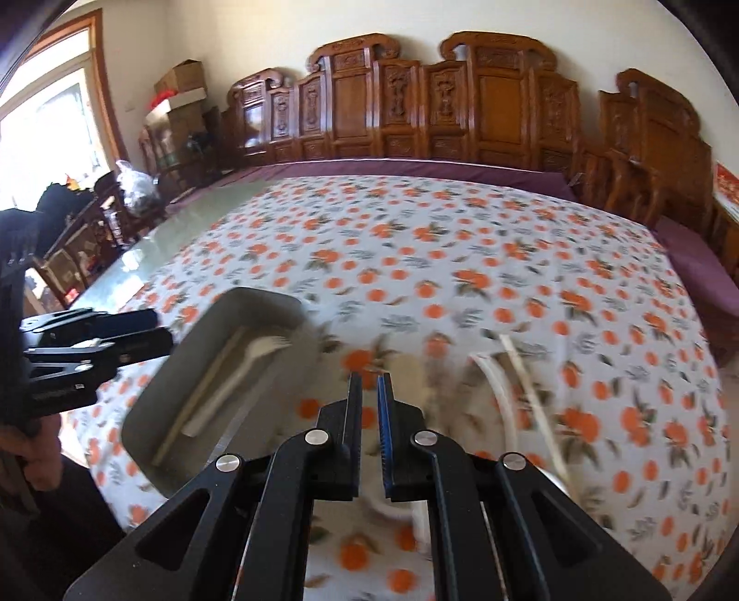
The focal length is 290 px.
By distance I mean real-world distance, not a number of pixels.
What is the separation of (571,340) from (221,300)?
1.241ft

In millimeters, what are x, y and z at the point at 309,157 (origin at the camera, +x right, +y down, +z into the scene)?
(-323, -855, 1386)

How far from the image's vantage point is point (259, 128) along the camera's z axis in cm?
141.7

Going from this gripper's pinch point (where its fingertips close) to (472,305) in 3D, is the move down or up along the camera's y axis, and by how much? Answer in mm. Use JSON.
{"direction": "up", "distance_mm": 44}

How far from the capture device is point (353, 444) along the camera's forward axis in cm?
7.9

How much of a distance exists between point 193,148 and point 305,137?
80.0cm

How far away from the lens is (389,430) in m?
0.086

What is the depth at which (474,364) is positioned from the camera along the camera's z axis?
0.806ft

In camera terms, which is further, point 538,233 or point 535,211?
point 535,211

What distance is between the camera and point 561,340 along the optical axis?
0.246 meters

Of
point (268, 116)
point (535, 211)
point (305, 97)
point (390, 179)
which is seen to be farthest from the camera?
point (268, 116)

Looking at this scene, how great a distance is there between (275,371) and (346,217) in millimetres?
363

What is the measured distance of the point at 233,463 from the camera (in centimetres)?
6.3

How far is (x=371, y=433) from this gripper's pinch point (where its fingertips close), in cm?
10.4

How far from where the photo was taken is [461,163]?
102.4 centimetres

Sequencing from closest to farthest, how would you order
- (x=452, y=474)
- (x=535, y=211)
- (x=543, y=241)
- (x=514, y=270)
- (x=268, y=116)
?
(x=452, y=474) → (x=514, y=270) → (x=543, y=241) → (x=535, y=211) → (x=268, y=116)

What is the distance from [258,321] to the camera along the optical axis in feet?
1.028

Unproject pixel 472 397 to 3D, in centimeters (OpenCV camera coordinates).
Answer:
(8.9, 7.3, 22.2)

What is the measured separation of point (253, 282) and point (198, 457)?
25.5 cm

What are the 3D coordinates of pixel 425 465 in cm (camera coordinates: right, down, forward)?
(1.6, 4.4, 7.2)

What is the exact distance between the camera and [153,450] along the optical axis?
197 mm

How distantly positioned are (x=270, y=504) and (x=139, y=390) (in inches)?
13.57

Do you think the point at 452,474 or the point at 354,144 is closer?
the point at 452,474

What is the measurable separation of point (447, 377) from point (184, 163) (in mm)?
2047

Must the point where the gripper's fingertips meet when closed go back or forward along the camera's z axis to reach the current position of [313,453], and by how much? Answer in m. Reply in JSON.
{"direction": "back", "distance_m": 0.057}

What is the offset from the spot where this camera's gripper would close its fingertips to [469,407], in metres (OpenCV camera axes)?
(0.083, 0.043, 0.087)

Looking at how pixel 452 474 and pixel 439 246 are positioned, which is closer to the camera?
pixel 452 474
